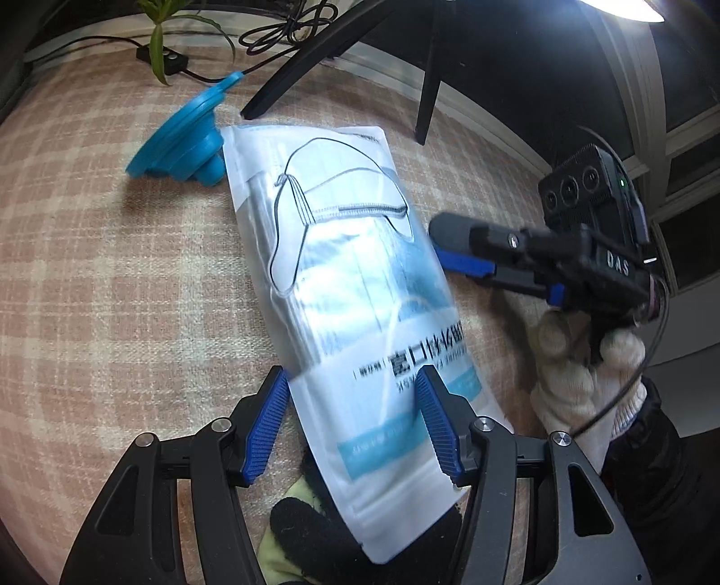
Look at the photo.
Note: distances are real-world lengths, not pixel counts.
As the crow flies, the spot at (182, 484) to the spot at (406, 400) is 11.2 cm.
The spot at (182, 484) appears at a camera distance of 8.6 cm.
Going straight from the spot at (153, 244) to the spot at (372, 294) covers 13.2 cm.
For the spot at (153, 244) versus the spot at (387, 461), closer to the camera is the spot at (387, 461).
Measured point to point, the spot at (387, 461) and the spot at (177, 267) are 14.6 cm apart.
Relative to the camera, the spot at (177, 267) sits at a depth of 13.3 cm.
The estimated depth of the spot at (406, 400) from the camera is 11.4 cm.
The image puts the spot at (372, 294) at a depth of 12.3 cm.
